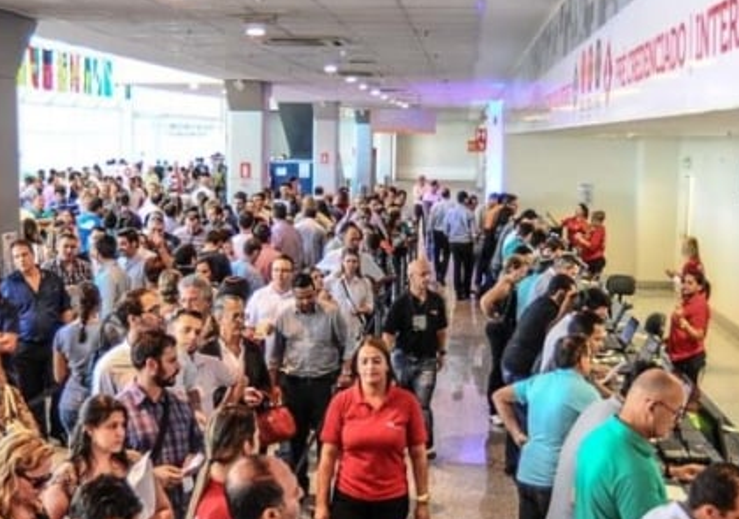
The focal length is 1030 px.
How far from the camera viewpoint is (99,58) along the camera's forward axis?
28.5 meters

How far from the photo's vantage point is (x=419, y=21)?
12.8m

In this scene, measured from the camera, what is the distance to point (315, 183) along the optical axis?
3484 centimetres

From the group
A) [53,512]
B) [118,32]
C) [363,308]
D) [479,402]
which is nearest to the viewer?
[53,512]

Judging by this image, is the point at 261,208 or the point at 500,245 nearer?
the point at 500,245

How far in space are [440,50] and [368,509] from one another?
12882 millimetres

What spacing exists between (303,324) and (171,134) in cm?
3877

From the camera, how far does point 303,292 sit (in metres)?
6.85

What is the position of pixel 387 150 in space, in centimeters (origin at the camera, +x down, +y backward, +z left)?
(-567, -5288, -90)

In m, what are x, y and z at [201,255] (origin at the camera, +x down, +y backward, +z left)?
(-0.04, -9.36, 1.55)

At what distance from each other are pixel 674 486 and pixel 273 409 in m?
2.34

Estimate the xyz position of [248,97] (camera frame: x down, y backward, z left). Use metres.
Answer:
(-3.96, -24.78, 2.95)

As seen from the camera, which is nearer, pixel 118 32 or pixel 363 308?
pixel 363 308

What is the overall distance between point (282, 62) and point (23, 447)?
16358mm

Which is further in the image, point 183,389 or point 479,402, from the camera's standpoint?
point 479,402

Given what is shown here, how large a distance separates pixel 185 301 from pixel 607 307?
449cm

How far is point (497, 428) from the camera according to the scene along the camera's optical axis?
9200 mm

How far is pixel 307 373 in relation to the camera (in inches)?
275

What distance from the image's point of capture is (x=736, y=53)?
3451 mm

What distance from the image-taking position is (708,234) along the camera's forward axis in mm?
16925

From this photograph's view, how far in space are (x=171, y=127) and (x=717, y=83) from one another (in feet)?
138

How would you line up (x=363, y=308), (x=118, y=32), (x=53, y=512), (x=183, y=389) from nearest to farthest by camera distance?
1. (x=53, y=512)
2. (x=183, y=389)
3. (x=363, y=308)
4. (x=118, y=32)

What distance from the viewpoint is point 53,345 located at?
749cm
